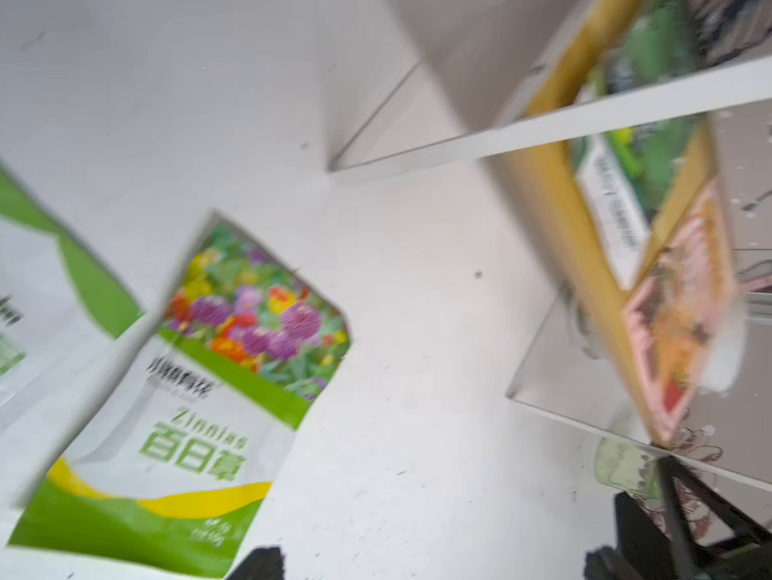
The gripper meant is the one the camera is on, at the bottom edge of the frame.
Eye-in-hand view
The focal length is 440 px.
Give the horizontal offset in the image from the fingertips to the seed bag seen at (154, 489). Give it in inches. 6.2 inches to the left
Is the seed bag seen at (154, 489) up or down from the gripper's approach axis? down
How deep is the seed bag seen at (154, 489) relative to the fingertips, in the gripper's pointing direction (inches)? ~4.6 inches
